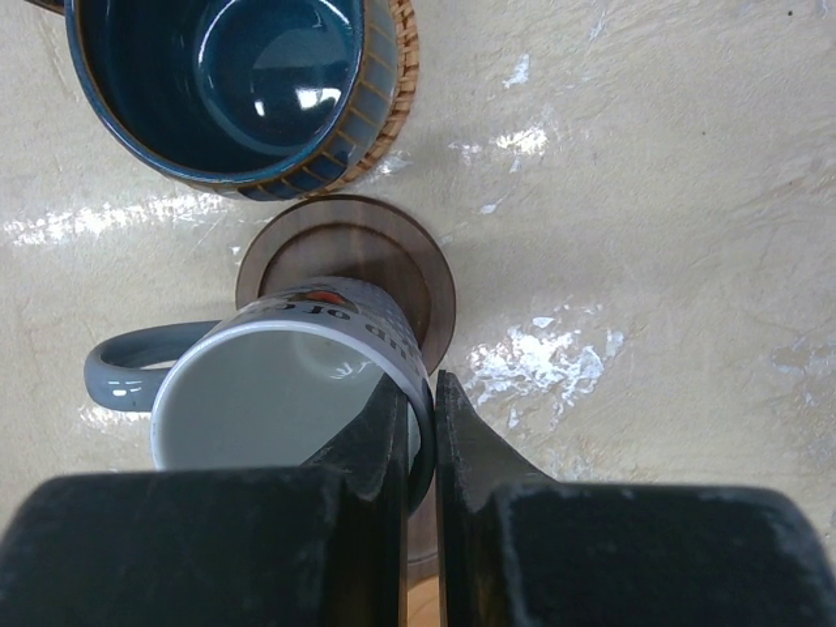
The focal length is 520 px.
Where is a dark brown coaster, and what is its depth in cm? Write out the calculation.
Pixel: (361, 238)
Edge pixels: (256, 236), (455, 303)
Apparent span = √((455 - 256)² + (303 - 236)²) = 210 px
Real span ≈ 8.4 cm
Distance from the camera = focal length × real span / apparent span = 520 × 8.4 / 210 = 20.8 cm
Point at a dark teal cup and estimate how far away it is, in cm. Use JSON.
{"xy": [254, 98], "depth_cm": 18.6}
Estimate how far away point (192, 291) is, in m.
0.215
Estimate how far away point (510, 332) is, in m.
0.220
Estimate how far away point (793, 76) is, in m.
0.194
